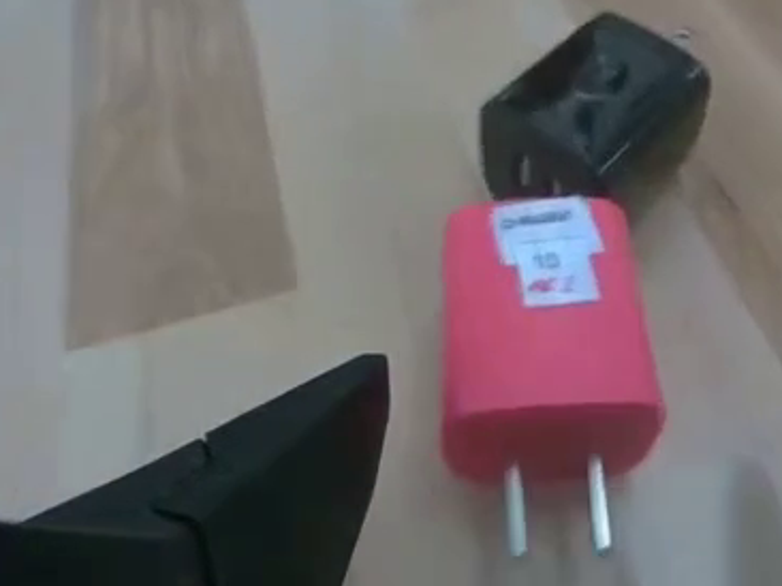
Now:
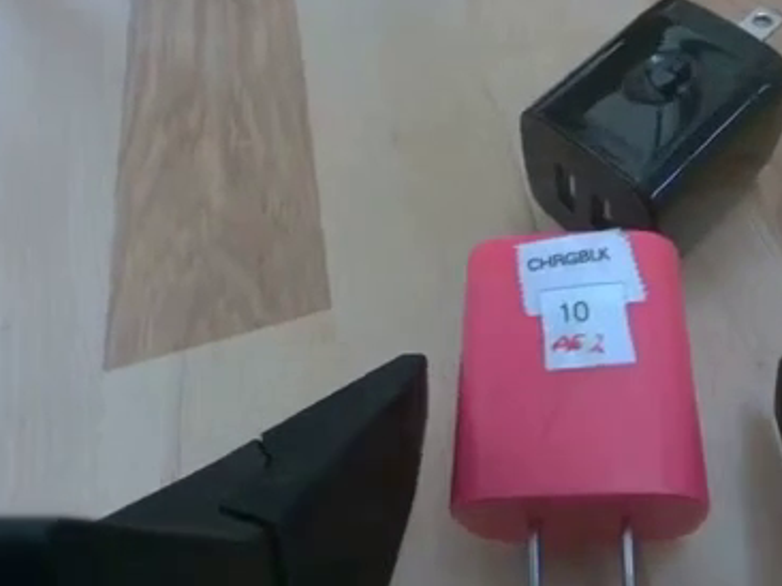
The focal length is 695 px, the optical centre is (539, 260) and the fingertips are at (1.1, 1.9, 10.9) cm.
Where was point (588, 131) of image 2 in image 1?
[545, 116]
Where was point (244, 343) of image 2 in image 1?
[213, 321]
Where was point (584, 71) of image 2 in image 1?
[535, 71]
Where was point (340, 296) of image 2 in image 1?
[307, 276]
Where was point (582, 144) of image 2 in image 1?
[540, 127]
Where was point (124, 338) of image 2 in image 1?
[87, 321]
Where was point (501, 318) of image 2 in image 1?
[481, 266]
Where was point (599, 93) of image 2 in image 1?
[552, 85]
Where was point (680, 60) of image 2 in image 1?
[620, 61]
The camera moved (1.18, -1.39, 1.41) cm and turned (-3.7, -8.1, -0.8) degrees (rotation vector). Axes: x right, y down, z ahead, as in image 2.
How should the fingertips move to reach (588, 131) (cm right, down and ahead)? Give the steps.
In image 1: (545, 116)
Lens distortion: small
Corrected for the turn = (545, 116) rotated by (3.7, 8.1, 0.8) degrees = (647, 67)
Disparity in y = 67 − 131 = -64 px
Pixels from centre = 67 − 260 = -193 px
Depth = (focal length × move down − pixels from centre × move ahead) / disparity = (695 × (-1.39) − (-193) × 1.41) / (-64) = (-966.05 − (-272.13)) / (-64) = -693.92 / (-64) = 10.8 cm
Right of the camera = (x − centre x) × depth / focal length = (588 − 539) × 10.8 / 695 = 0.8 cm
Down from the camera = (y − centre y) × depth / focal length = (131 − 260) × 10.8 / 695 = -2.0 cm
Offset = (right, down, depth) − fingertips = (0.8, -2.0, 10.8) − (1.1, 1.9, 10.9) = (-0.3, -3.9, -0.1) cm
Between the fingers? no
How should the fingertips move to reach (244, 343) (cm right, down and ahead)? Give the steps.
In image 1: (213, 321)
Lens distortion: small
Corrected for the turn = (213, 321) rotated by (3.7, 8.1, 0.8) degrees = (327, 270)
Disparity in x = 327 − 244 = 83 px
Pixels from centre = 327 − 539 = -212 px
Depth = (focal length × move right − pixels from centre × move ahead) / disparity = (695 × 1.18 − (-212) × 1.41) / 83 = (820.1 − (-298.92)) / 83 = 1119.02 / 83 = 13.5 cm
Right of the camera = (x − centre x) × depth / focal length = (244 − 539) × 13.5 / 695 = -5.7 cm
Down from the camera = (y − centre y) × depth / focal length = (343 − 260) × 13.5 / 695 = 1.6 cm
Offset = (right, down, depth) − fingertips = (-5.7, 1.6, 13.5) − (1.1, 1.9, 10.9) = (-6.8, -0.3, 2.6) cm
Between the fingers? no
